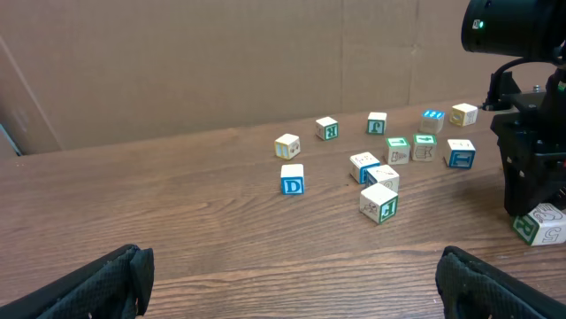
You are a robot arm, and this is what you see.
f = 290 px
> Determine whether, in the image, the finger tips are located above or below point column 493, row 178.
below
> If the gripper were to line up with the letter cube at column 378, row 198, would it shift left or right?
right
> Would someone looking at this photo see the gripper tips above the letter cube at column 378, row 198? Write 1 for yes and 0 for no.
0
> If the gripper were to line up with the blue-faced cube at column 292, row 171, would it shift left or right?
right
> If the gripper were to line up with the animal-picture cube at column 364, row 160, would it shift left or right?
right
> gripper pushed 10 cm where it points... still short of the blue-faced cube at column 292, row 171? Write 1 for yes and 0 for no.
1
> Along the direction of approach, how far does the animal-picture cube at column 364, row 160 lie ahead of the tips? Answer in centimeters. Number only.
28.3
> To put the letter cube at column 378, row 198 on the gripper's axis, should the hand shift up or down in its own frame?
down
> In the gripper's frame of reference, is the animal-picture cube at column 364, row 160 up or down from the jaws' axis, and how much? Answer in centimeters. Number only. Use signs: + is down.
10.2
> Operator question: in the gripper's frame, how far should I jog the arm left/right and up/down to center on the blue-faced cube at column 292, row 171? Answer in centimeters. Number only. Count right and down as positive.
1.1, 11.1
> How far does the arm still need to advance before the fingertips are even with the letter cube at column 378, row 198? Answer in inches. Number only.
8.0
